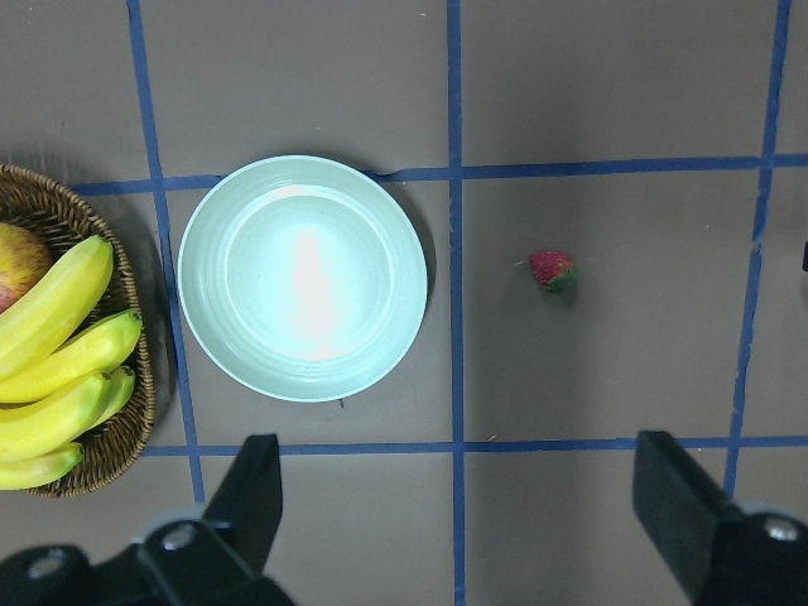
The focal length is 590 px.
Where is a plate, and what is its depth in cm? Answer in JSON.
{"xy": [301, 268], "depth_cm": 47.7}
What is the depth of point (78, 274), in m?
0.424
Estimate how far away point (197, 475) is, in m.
0.535
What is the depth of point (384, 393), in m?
0.509
